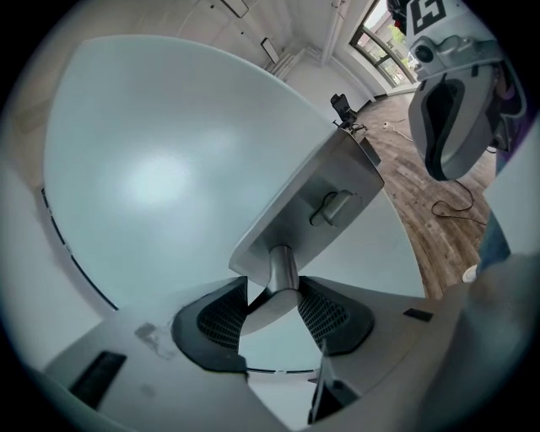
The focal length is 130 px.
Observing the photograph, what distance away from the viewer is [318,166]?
0.094 meters

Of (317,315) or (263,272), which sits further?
(263,272)

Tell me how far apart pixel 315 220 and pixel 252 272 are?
7.6cm

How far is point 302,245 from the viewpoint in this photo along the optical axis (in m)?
0.109

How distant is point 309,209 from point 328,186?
0.025 metres

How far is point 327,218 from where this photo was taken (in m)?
0.102

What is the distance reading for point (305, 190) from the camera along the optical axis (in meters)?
0.099

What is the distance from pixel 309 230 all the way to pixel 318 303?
57 millimetres

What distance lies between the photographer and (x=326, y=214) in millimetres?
102

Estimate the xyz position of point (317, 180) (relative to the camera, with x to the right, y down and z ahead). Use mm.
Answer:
(36, -28, 97)

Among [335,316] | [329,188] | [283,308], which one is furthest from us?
[329,188]

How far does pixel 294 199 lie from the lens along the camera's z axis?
100 mm

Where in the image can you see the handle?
(283,275)

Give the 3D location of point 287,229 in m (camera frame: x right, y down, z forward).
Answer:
(0.012, 0.012, 0.105)

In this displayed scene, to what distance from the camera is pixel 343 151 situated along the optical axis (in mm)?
89

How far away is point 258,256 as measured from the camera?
111 millimetres

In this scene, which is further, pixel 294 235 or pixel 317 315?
pixel 294 235

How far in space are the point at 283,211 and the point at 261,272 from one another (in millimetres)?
61
